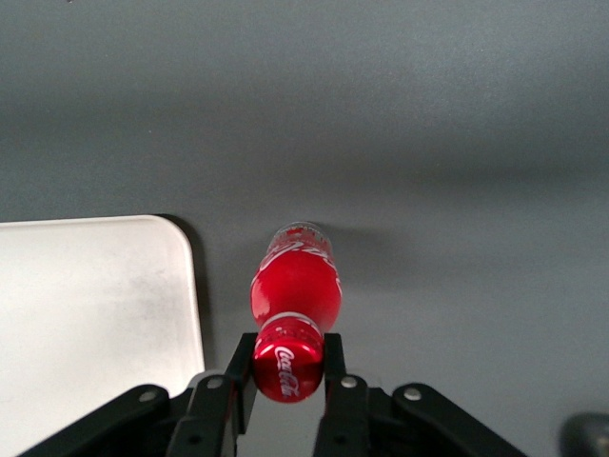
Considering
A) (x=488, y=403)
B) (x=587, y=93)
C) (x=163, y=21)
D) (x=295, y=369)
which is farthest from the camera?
(x=488, y=403)

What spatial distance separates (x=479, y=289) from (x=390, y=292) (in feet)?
0.257

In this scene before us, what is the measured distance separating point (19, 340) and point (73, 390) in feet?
0.205

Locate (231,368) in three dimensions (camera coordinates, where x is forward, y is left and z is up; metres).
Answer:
(0.122, 0.026, -0.047)

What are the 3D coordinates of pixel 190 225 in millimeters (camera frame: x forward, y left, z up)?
(298, 96, 3)

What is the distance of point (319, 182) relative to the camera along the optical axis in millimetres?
297

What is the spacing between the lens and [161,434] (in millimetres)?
79

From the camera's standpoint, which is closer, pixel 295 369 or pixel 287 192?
pixel 295 369

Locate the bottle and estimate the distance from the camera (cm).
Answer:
(296,287), 17.3 cm

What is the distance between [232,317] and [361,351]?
117mm

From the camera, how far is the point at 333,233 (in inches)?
11.99

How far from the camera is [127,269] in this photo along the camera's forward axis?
0.991ft

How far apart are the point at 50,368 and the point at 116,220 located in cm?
14.6

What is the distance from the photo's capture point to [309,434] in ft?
1.103

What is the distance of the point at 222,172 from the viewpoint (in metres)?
0.292

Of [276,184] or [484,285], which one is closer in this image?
[276,184]

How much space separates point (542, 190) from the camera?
30.6cm

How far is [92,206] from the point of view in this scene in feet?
0.959

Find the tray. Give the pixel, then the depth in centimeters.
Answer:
(87, 315), 30.7 centimeters
